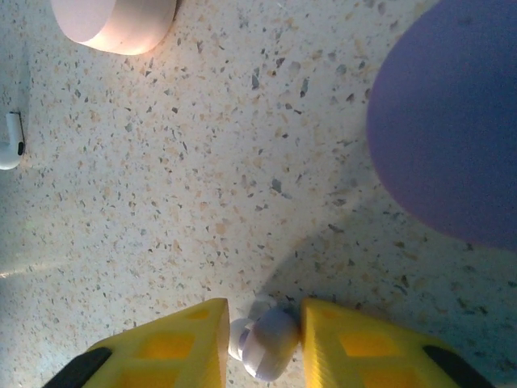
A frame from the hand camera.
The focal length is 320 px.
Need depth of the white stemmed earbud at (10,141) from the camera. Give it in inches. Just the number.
7.0

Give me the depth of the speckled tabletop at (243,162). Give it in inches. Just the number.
3.9

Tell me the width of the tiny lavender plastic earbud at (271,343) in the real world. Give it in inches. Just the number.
0.8

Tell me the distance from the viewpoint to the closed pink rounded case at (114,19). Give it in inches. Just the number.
3.6

